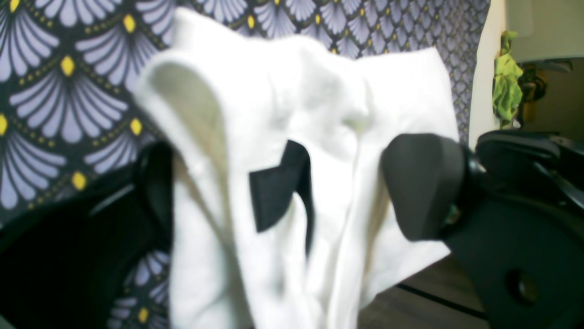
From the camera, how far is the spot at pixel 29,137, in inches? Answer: ~2.9 in
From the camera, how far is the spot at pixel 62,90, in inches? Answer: ~3.1 in
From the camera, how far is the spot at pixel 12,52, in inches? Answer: ~2.7 in
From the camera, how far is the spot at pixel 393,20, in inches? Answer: ~9.2 in
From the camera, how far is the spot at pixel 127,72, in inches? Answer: ~3.6 in
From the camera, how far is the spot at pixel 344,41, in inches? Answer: ~7.3 in
